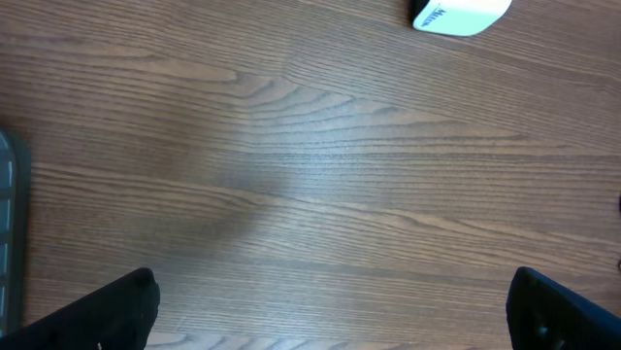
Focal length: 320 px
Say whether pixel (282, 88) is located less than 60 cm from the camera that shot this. yes
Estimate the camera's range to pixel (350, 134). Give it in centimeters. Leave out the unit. 35.9
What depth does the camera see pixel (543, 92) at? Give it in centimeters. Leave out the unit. 41.0
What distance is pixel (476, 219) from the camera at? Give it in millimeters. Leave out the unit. 399
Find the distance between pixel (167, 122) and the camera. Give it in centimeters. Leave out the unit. 31.9
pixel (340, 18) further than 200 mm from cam yes
